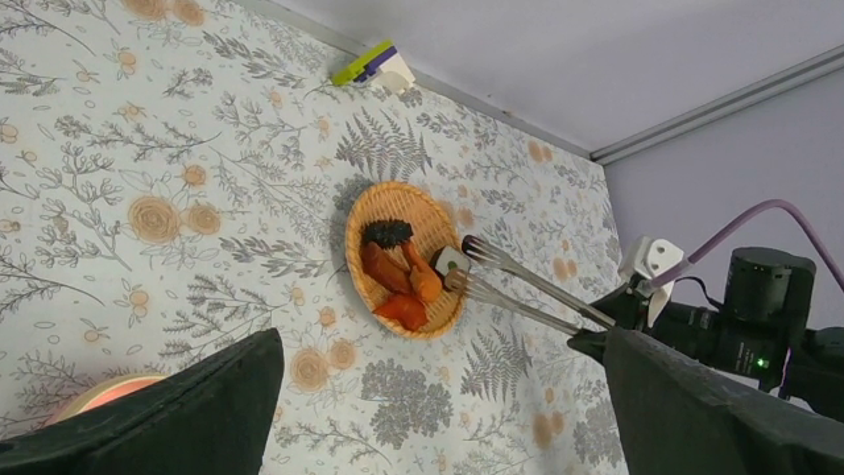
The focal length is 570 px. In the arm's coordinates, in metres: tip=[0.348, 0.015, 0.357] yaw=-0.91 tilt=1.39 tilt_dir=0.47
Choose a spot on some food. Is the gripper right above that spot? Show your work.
Food: at (402, 309)
Where the gripper would land: (67, 453)
Offset right in the image: about 0.255 m
Offset up in the image: about 0.165 m
Image right, in the arm's axes = (cos(yaw), sin(yaw)) = (cos(-0.91), sin(-0.91)) = (0.614, -0.790)
Image up, in the arm's axes = (-sin(yaw), cos(yaw)) = (0.790, 0.614)
Move = offset right * image right + offset up * image up = 0.255 * (0.614, -0.790) + 0.165 * (0.790, 0.614) = (0.287, -0.100) m
Target = tip + move = (0.348, 0.015) + (0.287, -0.100) = (0.635, -0.085) m
Length of the move = sqrt(0.287^2 + (-0.100)^2) = 0.304 m
Lined up (within 0.02 m)? 0.304 >= 0.02, so no
